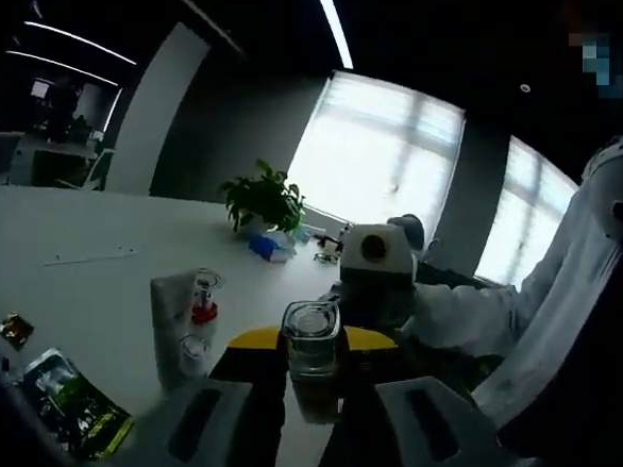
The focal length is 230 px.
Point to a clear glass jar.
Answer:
(312, 337)

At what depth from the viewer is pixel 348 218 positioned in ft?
8.088

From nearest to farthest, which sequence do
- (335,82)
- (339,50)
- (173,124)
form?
(339,50) → (335,82) → (173,124)

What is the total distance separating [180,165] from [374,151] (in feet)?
9.407

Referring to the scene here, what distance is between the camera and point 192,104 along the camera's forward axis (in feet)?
9.652

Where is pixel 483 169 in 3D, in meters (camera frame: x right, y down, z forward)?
(1.981, -0.714, 1.958)

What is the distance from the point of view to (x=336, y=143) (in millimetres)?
2467

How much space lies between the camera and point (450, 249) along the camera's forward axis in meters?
2.092

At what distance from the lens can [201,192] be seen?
2.900 metres

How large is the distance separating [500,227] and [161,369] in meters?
2.932

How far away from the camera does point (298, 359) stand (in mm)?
102

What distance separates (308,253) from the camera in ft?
3.886

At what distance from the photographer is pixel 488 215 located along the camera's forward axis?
195.2cm

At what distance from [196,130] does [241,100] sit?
885 mm

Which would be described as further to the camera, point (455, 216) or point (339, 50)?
point (455, 216)

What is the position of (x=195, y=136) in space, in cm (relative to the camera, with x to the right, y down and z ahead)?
(-181.5, -148.3, 292.2)

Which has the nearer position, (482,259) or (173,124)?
(482,259)

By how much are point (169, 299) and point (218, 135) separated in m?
3.252
